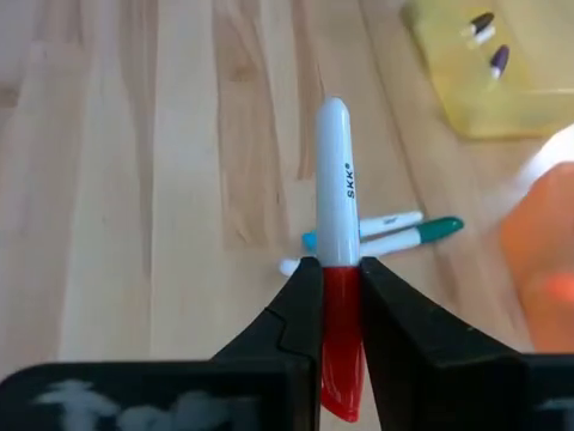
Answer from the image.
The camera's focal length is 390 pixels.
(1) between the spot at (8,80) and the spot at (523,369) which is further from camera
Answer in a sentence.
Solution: As for the spot at (8,80) and the spot at (523,369), the farther away is the spot at (8,80).
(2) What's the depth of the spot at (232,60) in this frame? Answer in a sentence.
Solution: The distance between the lens and the spot at (232,60) is 0.318 meters.
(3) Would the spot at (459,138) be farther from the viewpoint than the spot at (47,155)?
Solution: yes
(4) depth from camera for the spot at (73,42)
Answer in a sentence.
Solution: The range from the camera to the spot at (73,42) is 0.305 meters.
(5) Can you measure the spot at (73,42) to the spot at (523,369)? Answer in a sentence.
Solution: The 3D distance between the spot at (73,42) and the spot at (523,369) comes to 0.358 meters.
